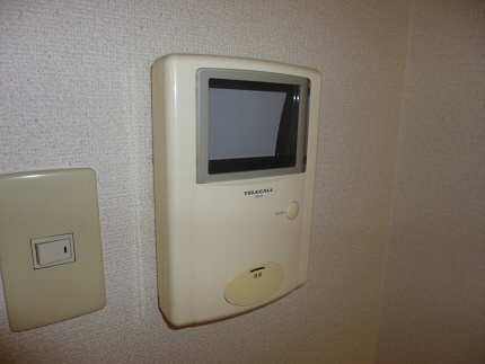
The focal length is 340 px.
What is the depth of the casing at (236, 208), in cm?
31.6
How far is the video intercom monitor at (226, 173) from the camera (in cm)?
31.6
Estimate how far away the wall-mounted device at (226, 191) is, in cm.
31.6
